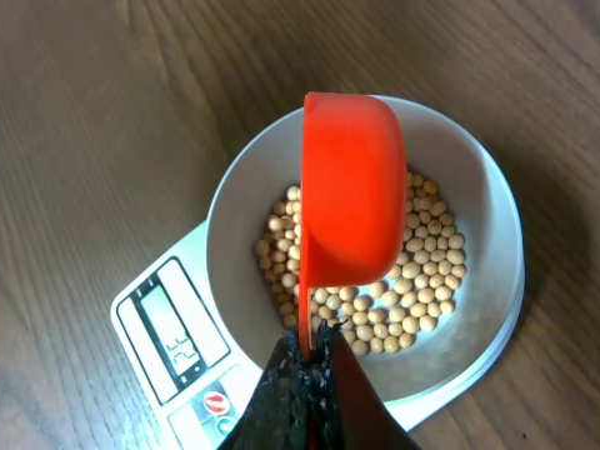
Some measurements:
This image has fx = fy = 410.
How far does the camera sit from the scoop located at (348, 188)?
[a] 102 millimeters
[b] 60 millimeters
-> [a] 102 millimeters
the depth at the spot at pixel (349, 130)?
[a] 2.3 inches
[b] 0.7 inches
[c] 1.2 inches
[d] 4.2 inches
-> [d] 4.2 inches
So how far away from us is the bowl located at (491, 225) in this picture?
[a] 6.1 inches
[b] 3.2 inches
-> [a] 6.1 inches
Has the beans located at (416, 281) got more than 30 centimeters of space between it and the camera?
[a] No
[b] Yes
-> [a] No
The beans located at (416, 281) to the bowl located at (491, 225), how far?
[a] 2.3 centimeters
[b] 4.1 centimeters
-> [b] 4.1 centimeters
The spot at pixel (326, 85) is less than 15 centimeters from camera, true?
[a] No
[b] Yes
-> [a] No
